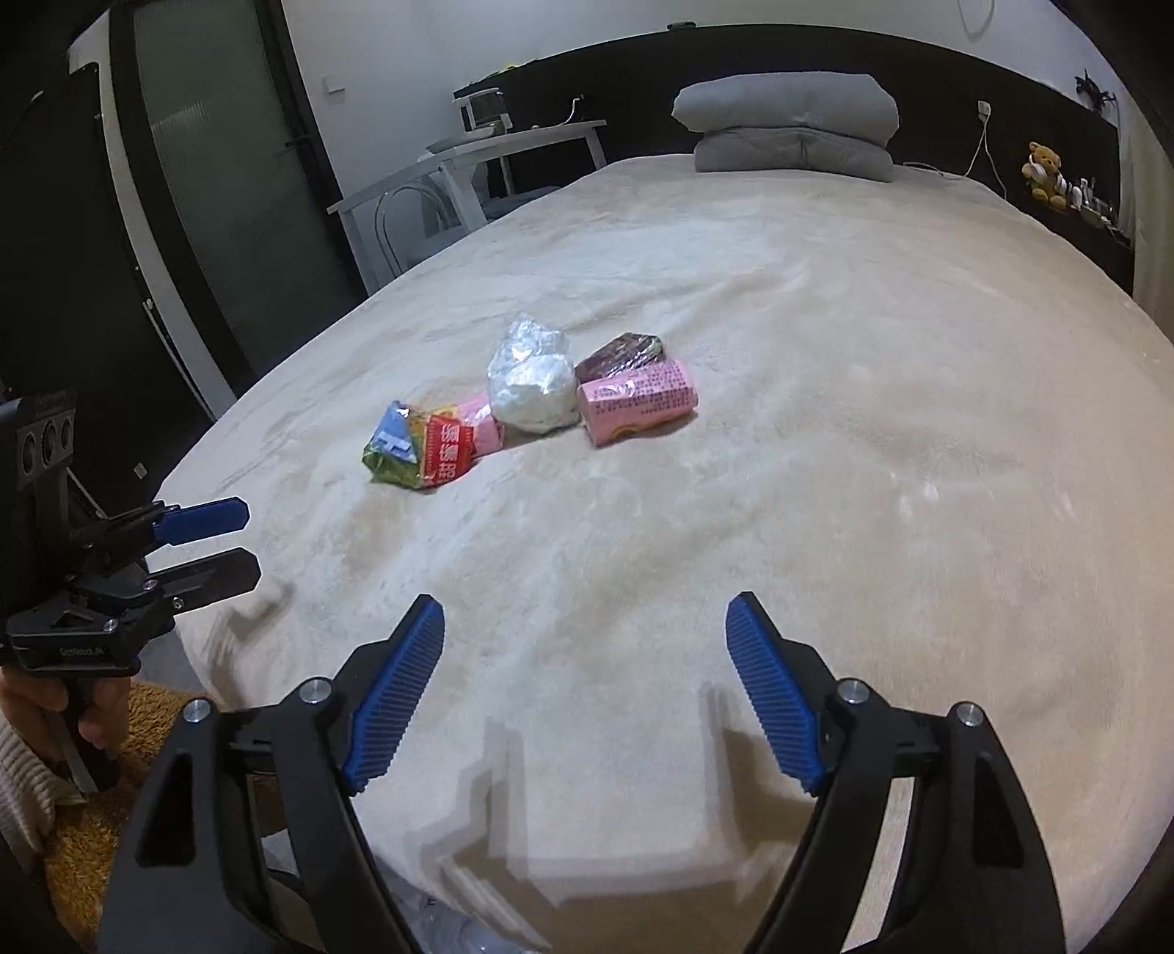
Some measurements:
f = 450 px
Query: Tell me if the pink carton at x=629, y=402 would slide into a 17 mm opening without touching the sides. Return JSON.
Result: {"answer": false}
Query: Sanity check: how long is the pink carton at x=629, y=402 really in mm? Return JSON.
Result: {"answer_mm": 65}
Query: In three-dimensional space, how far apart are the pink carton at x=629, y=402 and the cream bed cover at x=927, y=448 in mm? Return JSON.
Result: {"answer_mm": 173}
